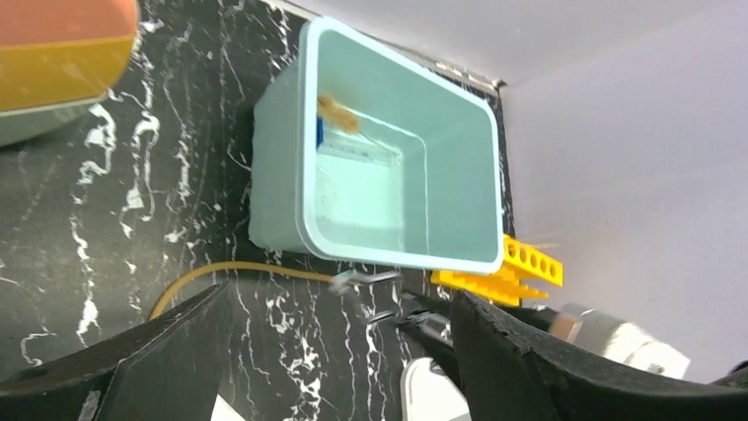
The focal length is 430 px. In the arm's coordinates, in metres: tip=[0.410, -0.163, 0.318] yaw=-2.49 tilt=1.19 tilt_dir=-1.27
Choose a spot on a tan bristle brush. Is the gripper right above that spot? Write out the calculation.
Tan bristle brush: at (334, 113)
Where the gripper would land: (121, 307)
Offset right in the image ~ 0.195 m
Offset up in the image ~ 0.226 m
Image right, in the arm's axes = (cos(yaw), sin(yaw)) = (cos(-2.49), sin(-2.49)) = (-0.795, -0.606)
Image up, in the arm's axes = (-sin(yaw), cos(yaw)) = (0.606, -0.795)
Move = offset right * image right + offset up * image up = 0.195 * (-0.795, -0.606) + 0.226 * (0.606, -0.795) = (-0.018, -0.298) m
Goal = tip + move = (0.410, -0.163) + (-0.018, -0.298) = (0.392, -0.461) m
Distance to move = sqrt((-0.018)**2 + (-0.298)**2) = 0.299 m
Lined up (within 0.02 m)? 0.299 >= 0.02, so no
